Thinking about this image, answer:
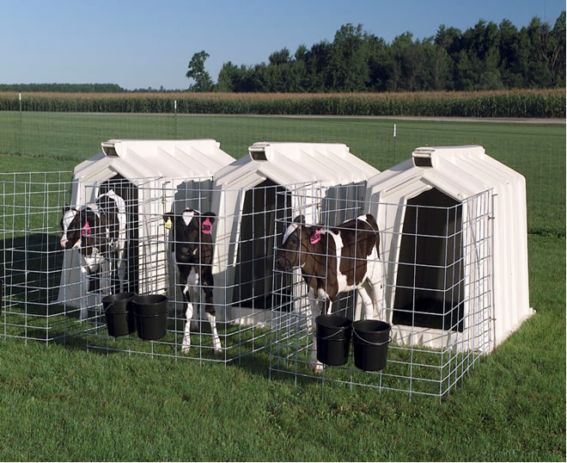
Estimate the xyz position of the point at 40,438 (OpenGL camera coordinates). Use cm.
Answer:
(-209, -178, -587)

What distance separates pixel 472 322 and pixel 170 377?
11.3ft

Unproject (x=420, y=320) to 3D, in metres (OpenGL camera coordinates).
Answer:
(1.93, -1.25, -9.60)

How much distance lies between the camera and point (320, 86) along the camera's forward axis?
43500 millimetres

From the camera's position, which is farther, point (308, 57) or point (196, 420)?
point (308, 57)

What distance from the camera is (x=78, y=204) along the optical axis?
10.0m

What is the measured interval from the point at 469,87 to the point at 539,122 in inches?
494

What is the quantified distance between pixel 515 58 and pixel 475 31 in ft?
19.7

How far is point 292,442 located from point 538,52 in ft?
129

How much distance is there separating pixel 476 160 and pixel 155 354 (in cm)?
561

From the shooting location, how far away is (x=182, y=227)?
8086mm

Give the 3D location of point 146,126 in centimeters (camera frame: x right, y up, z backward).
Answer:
(-616, 469, -3059)

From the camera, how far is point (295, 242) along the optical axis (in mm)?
7180

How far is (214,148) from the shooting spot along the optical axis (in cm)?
1248

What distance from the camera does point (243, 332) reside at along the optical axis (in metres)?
8.95

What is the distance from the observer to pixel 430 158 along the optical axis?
8367 millimetres

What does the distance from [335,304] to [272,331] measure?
5.21ft

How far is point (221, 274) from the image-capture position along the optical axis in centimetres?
931

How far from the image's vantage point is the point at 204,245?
27.0 feet

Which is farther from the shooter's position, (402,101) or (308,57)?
(308,57)

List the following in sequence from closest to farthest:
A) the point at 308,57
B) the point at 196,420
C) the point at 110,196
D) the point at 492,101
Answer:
the point at 196,420 < the point at 110,196 < the point at 492,101 < the point at 308,57

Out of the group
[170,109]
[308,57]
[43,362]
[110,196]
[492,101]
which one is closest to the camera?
[43,362]

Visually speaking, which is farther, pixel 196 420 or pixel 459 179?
pixel 459 179
